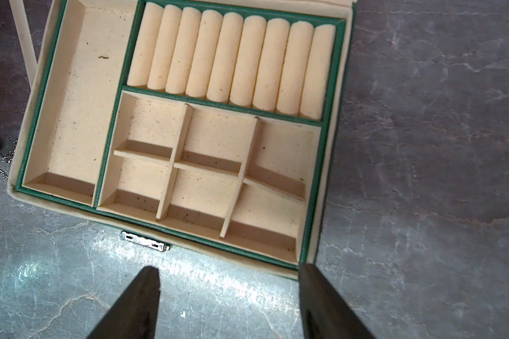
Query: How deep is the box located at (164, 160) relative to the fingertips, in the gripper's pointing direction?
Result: approximately 9.6 centimetres
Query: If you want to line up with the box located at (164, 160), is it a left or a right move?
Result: left
